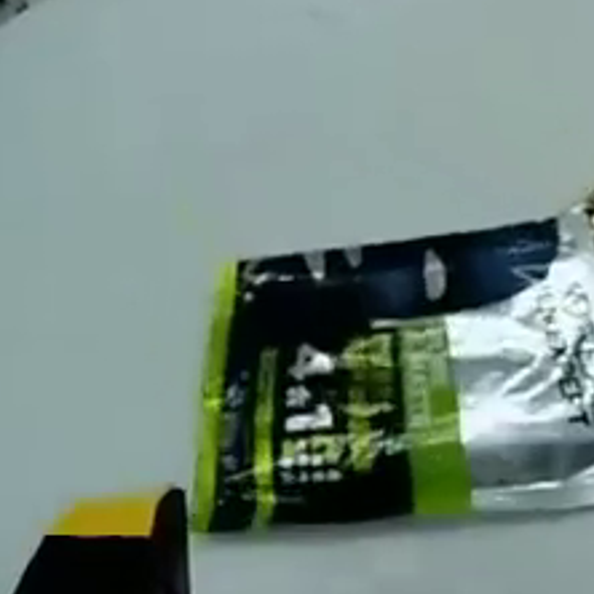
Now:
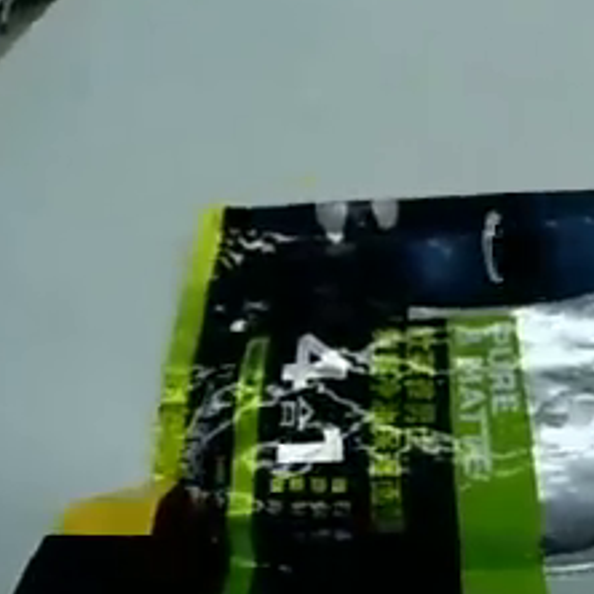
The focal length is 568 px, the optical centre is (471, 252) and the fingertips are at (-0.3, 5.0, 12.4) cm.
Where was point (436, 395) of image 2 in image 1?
[392, 380]
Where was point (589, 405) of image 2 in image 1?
[499, 380]
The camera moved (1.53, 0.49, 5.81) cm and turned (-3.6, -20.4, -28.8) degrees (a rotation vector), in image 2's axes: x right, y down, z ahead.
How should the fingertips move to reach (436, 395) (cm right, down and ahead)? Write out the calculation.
Same point in image 1: (392, 380)
Lens distortion: too large to triangulate
Depth ≈ 13.2 cm
Right of the camera = (x - centre x) × depth / focal length = (436 - 471) × 13.2 / 568 = -0.8 cm
Down from the camera = (y - centre y) × depth / focal length = (395 - 252) × 13.2 / 568 = 3.3 cm
From the fingertips = (right, down, depth) - fingertips = (-0.8, 3.3, 13.2) - (-0.3, 5.0, 12.4) = (-0.5, -1.7, 0.8) cm
Would closing now pinch that exact spot? maybe
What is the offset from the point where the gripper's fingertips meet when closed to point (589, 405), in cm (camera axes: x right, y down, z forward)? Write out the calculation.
Same point in image 1: (499, 380)
Lens distortion: too large to triangulate
Depth ≈ 13.2 cm
Right of the camera ≈ 2.9 cm
Down from the camera ≈ 3.7 cm
From the fingertips = (right, down, depth) - fingertips = (2.9, 3.7, 13.2) - (-0.3, 5.0, 12.4) = (3.2, -1.3, 0.8) cm
Would closing now pinch that exact spot? maybe
